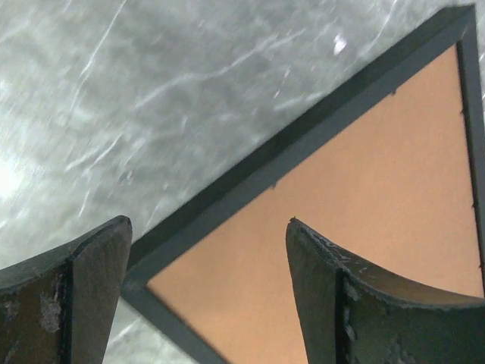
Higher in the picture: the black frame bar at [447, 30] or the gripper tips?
The black frame bar at [447, 30].
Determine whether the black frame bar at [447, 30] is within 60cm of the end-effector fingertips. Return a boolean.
True
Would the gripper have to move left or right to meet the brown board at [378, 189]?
Right.
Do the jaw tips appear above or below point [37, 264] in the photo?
Above.
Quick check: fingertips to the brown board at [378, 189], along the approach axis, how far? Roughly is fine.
Approximately 4in.
